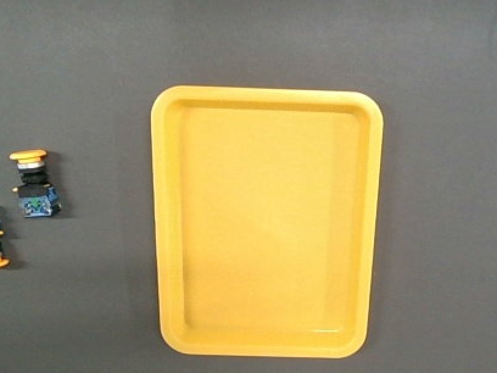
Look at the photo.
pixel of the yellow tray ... x=264, y=234
